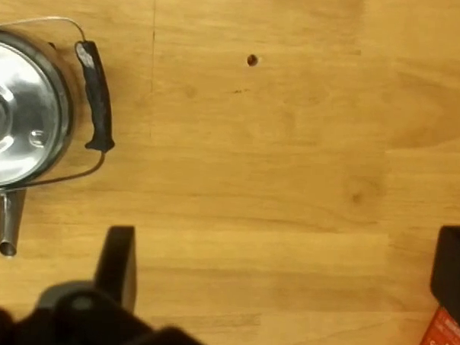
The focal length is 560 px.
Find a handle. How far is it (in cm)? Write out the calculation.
Position in the image: (100, 143)
Edges: (89, 40), (101, 151)
Span in the image = sqrt((101 - 89)**2 + (151 - 40)**2) = 112 px
Real span ~ 7.5 cm
Distance = focal length * real span / span in the image = 560 * 7.5 / 112 = 37.5 cm
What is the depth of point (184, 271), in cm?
49.4
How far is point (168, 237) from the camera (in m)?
0.484
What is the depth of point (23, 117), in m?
0.358
